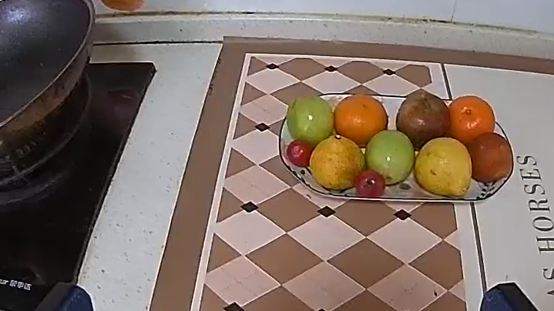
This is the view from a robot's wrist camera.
Q: In image coordinates where y increases downward, which object has the bigger y value: the black cooktop at 0,259 or the brown fruit at 488,151?
A: The black cooktop
Q: Facing the camera, which way do I nudge the brown fruit at 488,151 so it gets nearer the black cooktop at 0,259, my left or right?
A: Right
Q: Does nudging the yellow lemon at 338,158 on its right side, as the camera sees it, move it farther or closer, relative to the black cooktop at 0,259?
A: Closer
Q: Which way would a fan aimed from the brown fruit at 488,151 at the yellow lemon at 338,158 push the air, left or right as seen by the camera?
A: Left
